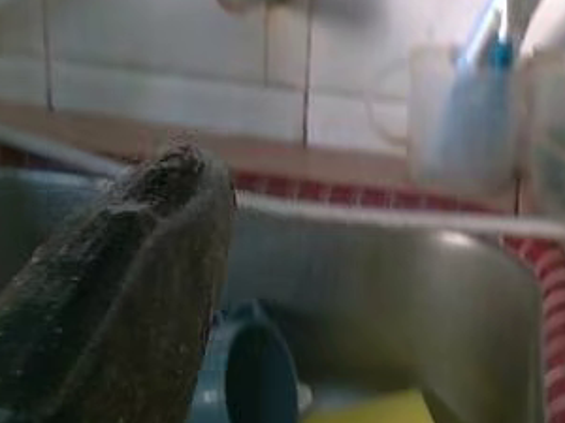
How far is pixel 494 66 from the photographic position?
409 mm

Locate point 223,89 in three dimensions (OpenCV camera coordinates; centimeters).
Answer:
(-3.9, -8.5, 53.2)

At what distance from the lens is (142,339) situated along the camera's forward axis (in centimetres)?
7.5

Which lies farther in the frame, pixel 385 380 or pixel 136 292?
pixel 385 380

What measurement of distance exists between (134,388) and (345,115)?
45.0 cm

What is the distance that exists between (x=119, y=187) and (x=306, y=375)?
413 mm

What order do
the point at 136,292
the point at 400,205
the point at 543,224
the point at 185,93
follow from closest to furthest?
1. the point at 136,292
2. the point at 543,224
3. the point at 400,205
4. the point at 185,93

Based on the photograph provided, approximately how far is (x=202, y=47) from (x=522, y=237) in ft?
0.840

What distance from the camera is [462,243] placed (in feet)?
1.359

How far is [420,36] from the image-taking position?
1.567ft

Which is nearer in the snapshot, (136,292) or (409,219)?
(136,292)

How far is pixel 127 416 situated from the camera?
0.073m

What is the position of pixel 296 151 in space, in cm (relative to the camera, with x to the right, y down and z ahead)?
(1.1, -4.1, 51.4)

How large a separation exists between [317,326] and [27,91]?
27.7cm

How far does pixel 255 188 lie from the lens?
1.500 feet

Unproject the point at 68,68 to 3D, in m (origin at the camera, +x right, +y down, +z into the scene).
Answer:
(-0.148, -0.102, 0.560)

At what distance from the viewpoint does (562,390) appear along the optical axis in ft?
0.925

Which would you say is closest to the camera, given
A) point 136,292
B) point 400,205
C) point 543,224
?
point 136,292

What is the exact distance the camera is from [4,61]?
1.877 ft

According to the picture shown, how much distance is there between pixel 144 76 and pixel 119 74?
18 mm

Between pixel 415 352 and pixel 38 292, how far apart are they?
15.89 inches

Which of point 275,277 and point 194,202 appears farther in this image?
point 275,277

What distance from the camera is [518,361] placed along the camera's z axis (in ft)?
1.188
